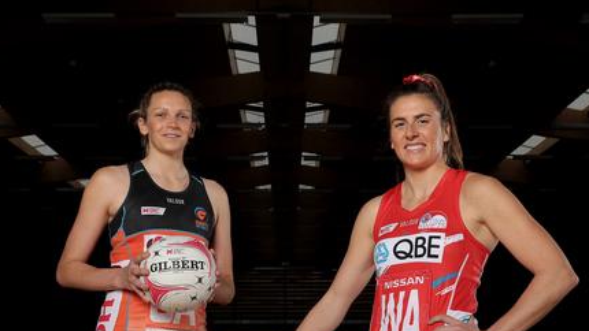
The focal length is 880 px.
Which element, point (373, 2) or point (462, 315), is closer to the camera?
point (462, 315)

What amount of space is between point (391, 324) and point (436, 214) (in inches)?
11.9

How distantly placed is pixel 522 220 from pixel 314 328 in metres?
0.71

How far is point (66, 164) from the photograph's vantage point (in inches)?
813

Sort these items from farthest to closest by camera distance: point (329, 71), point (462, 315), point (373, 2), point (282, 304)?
point (282, 304) → point (329, 71) → point (373, 2) → point (462, 315)

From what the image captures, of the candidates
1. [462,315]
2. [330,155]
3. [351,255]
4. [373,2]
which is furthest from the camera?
[330,155]

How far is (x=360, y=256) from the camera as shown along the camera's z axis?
2.53 metres

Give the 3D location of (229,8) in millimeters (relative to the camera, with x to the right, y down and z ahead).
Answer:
(-800, -1929, 10832)

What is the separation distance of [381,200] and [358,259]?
0.63 ft

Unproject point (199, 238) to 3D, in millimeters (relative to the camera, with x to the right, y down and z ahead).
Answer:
(-309, 238, 2848)

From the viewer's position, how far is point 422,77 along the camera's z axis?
2470 mm

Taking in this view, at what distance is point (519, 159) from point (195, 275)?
17.6 metres

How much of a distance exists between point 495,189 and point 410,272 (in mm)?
296

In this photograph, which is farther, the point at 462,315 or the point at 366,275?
the point at 366,275

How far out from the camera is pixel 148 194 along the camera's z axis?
2.84 meters

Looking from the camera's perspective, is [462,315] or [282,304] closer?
[462,315]

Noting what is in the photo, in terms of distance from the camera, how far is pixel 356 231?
2.54 m

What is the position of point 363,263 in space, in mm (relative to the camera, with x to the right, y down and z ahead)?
(201, 284, 2541)

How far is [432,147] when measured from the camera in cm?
232

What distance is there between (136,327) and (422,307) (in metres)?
1.01

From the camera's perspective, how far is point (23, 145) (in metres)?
19.3

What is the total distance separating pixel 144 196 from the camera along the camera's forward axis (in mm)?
2830

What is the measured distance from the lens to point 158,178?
115 inches
